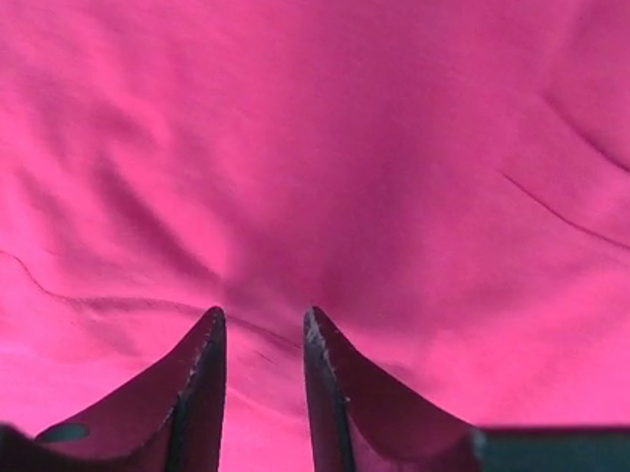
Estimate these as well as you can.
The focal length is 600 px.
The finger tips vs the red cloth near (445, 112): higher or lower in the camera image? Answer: lower
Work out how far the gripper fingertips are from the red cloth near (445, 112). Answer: about 6.6cm
